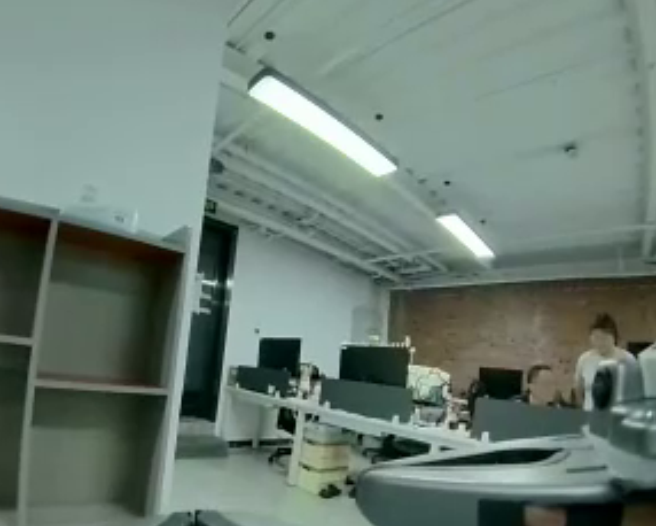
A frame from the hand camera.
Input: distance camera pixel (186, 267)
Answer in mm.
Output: 637 millimetres
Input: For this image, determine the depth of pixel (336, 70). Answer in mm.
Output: 2250 millimetres
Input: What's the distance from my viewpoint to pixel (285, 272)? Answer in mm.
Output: 4510 millimetres
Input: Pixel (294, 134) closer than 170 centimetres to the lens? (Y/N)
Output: N
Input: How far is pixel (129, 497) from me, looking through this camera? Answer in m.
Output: 0.537 metres
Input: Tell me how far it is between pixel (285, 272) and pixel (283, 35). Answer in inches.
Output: 116.0 inches
